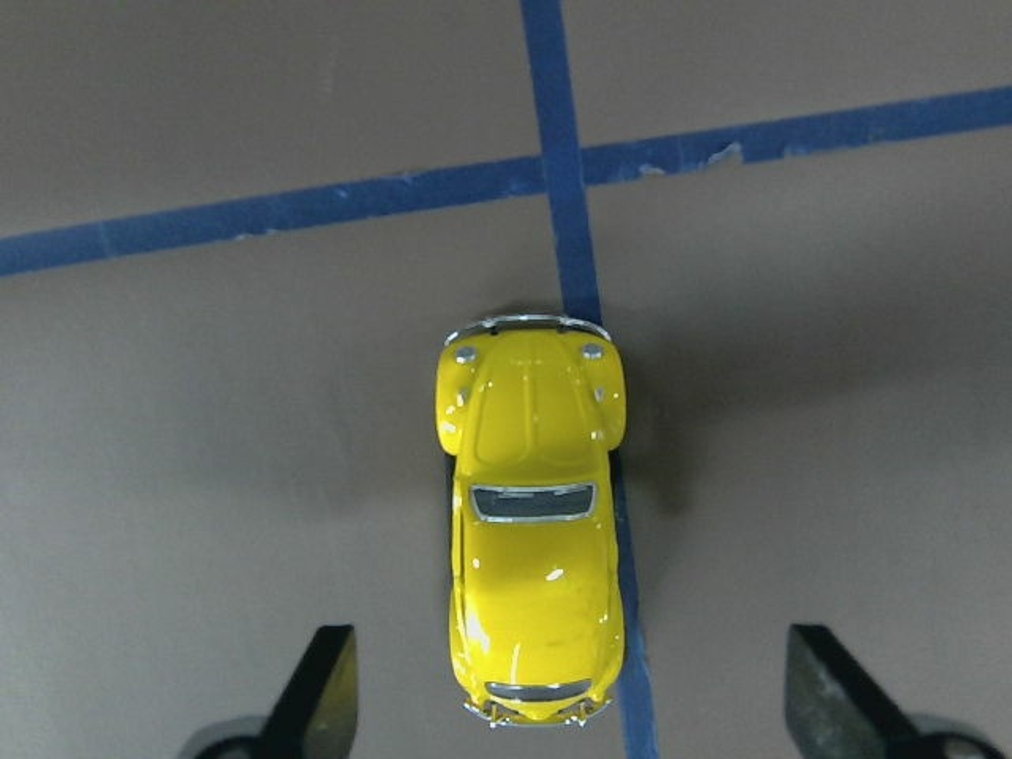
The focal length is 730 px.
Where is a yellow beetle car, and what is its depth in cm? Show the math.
Pixel: (528, 386)
Edges: (530, 315), (530, 723)
Size in pixels = 723 − 315 = 408 px
Actual size ≈ 9.8 cm
Distance from the camera = focal length × actual size / size in pixels = 730 × 9.8 / 408 = 17.5 cm
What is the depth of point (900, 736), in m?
0.11
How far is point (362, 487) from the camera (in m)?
0.20
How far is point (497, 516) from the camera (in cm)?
15.9
